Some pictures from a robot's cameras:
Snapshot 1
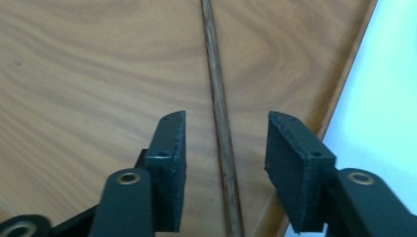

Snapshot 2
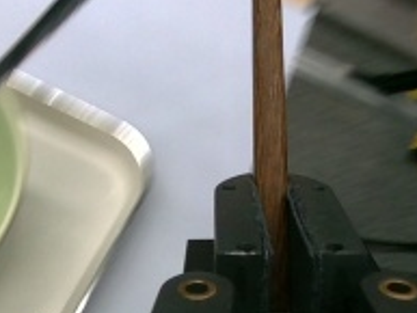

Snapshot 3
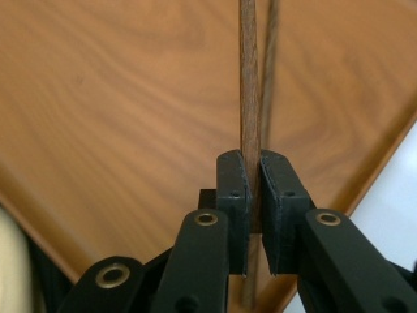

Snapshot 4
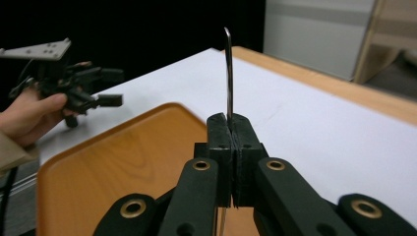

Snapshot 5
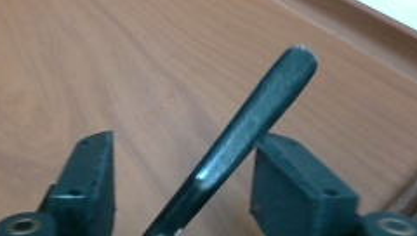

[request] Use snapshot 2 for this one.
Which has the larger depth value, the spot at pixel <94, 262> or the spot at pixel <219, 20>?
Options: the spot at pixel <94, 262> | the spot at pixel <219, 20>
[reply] the spot at pixel <219, 20>
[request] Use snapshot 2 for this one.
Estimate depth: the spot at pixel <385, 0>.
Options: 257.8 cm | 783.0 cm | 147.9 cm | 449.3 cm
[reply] 147.9 cm
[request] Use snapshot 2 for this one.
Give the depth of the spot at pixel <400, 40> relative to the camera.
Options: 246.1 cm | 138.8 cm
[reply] 138.8 cm
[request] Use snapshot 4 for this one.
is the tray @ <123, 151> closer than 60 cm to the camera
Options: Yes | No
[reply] Yes
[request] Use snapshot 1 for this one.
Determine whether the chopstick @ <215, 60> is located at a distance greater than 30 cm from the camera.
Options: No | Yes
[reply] No
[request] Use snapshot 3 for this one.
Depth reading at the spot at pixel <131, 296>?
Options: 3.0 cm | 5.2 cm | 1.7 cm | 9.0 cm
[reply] 5.2 cm
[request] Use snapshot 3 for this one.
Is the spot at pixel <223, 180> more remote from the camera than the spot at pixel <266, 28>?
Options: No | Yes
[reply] No
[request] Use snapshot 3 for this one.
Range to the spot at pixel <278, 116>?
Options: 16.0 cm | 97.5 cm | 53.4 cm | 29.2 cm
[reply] 16.0 cm
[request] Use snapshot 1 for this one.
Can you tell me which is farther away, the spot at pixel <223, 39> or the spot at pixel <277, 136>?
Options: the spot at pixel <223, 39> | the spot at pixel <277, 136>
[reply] the spot at pixel <223, 39>
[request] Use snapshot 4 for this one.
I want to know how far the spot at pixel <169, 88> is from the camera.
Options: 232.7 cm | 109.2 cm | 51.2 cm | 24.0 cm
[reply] 51.2 cm
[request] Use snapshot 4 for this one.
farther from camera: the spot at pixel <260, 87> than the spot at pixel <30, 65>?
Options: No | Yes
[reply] Yes
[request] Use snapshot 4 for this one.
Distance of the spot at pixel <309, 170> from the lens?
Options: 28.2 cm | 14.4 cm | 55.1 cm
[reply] 28.2 cm
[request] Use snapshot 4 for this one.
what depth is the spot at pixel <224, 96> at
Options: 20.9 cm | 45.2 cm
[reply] 45.2 cm
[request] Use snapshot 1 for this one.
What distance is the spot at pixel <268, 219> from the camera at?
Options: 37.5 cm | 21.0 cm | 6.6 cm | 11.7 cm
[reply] 11.7 cm
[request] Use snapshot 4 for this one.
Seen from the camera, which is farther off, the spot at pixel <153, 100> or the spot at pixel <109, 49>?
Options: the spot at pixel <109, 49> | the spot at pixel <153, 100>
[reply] the spot at pixel <109, 49>
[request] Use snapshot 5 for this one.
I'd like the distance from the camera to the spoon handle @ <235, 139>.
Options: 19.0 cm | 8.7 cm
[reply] 8.7 cm
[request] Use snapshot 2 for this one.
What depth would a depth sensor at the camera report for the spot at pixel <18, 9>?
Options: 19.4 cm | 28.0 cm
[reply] 28.0 cm
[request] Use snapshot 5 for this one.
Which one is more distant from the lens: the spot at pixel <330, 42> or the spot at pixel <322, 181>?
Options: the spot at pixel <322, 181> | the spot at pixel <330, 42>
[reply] the spot at pixel <330, 42>
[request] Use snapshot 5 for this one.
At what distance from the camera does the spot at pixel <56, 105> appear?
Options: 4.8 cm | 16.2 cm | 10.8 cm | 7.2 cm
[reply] 16.2 cm
